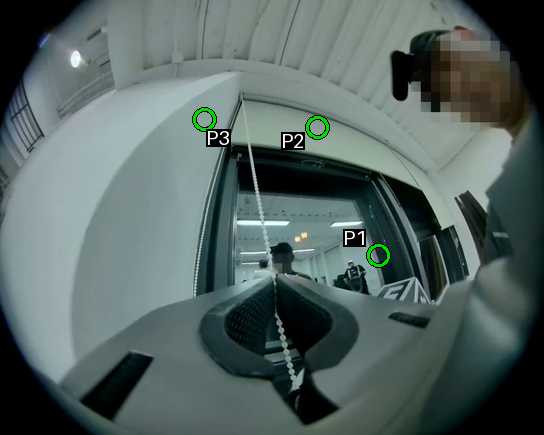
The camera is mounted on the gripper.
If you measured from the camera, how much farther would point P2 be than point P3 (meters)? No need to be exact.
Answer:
0.48 metres
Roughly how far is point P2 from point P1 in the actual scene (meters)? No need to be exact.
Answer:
0.85 metres
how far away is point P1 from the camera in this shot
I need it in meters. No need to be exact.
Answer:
0.55 metres
